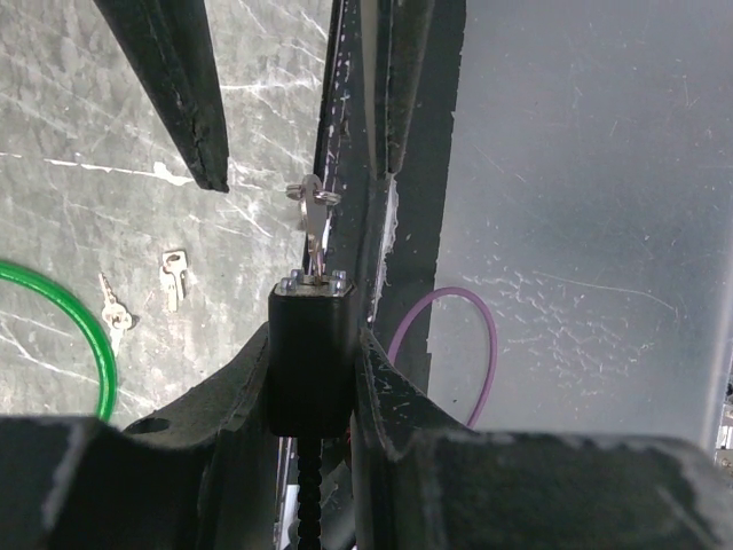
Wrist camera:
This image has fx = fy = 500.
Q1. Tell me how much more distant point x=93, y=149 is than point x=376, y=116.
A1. ~303mm.

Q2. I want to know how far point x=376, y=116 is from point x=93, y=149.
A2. ~385mm.

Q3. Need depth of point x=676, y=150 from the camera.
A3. ~547mm.

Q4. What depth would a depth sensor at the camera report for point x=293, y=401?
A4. ~105mm.

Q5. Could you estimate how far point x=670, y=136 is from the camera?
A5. ~543mm.

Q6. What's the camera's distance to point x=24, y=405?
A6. ~393mm.

